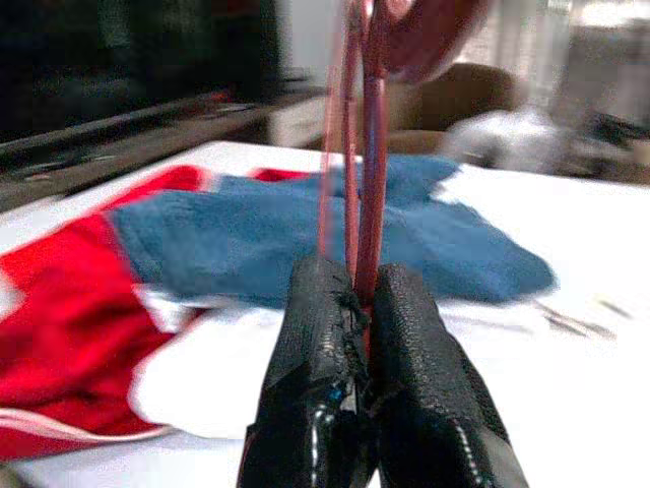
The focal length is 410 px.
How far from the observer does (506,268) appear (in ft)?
1.257

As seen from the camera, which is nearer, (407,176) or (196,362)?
(196,362)

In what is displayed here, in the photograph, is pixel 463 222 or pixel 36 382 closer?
pixel 36 382

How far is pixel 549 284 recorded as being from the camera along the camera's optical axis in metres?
0.385

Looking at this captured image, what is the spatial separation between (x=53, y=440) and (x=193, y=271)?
0.130m

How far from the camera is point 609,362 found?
32.5 cm

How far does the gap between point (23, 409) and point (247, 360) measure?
135 millimetres

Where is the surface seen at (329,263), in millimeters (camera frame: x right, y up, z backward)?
(1, -5, -85)

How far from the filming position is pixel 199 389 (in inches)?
10.71

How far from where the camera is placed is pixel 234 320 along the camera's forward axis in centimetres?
29.3

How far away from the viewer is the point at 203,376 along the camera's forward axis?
27.4cm

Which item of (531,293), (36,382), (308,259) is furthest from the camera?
(531,293)

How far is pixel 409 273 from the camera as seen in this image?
86mm

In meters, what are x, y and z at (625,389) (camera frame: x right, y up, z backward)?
(0.218, -0.109, -0.301)

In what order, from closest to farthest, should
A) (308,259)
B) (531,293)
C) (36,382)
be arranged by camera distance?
1. (308,259)
2. (36,382)
3. (531,293)

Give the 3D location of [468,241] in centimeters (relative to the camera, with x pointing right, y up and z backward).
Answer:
(13.9, -0.1, -40.2)

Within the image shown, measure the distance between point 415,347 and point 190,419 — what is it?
0.247 m

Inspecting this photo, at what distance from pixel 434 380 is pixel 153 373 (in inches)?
9.64

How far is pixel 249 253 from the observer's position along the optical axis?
30.8 cm

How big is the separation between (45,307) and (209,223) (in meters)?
0.121

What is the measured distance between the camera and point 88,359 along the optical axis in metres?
0.263

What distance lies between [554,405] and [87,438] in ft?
1.024

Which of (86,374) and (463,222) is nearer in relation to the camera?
(86,374)
